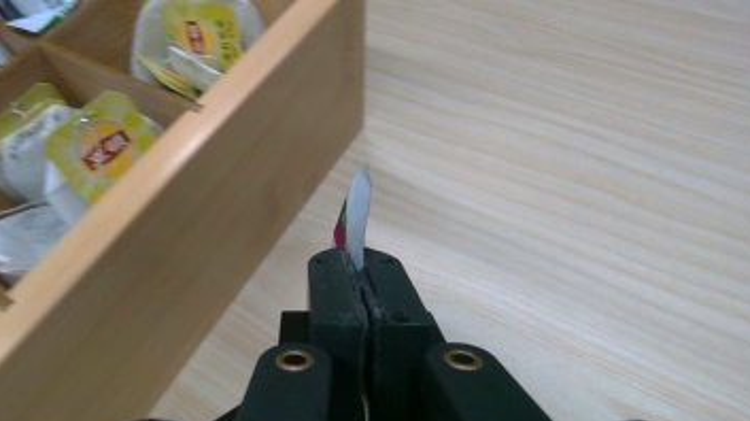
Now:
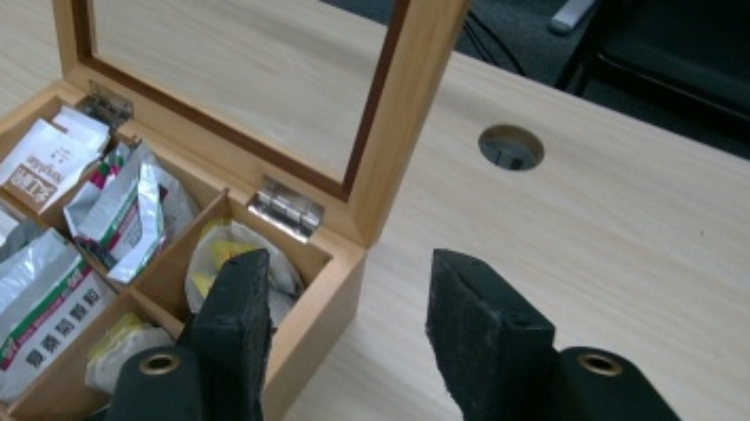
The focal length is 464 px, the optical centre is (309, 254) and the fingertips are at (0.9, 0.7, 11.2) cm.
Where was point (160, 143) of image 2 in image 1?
out of view
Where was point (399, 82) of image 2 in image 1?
out of view
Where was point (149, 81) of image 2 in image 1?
out of view
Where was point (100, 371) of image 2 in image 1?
[11, 159]
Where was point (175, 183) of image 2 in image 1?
out of view
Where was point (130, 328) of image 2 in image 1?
[48, 102]
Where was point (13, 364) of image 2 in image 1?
out of view
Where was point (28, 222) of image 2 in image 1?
out of view
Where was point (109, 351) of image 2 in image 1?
[19, 130]
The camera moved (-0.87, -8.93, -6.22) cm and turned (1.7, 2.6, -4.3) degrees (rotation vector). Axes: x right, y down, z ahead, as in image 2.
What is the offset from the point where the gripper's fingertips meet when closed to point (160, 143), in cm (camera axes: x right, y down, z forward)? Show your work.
Match in image 1: out of view, so can't triangulate
Depth ~ 26.0 cm
Right of the camera = (x - centre x) * depth / focal length = (160 - 309) * 26.0 / 464 = -8.3 cm
Down from the camera = (y - centre y) * depth / focal length = (143 - 254) * 26.0 / 464 = -6.2 cm
Offset = (right, down, depth) - fingertips = (-8.3, -6.2, 26.0) - (0.9, 0.7, 11.2) = (-9.2, -6.9, 14.8) cm
Would closing now pinch that exact spot? no
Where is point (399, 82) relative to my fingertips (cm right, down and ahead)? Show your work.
Match in image 1: out of view, so can't triangulate
Depth ~ 17.7 cm
Right of the camera = (x - centre x) * depth / focal length = (399 - 309) * 17.7 / 464 = 3.4 cm
Down from the camera = (y - centre y) * depth / focal length = (82 - 254) * 17.7 / 464 = -6.6 cm
Offset = (right, down, depth) - fingertips = (3.4, -6.6, 17.7) - (0.9, 0.7, 11.2) = (2.5, -7.3, 6.5) cm
Would closing now pinch that exact spot? no
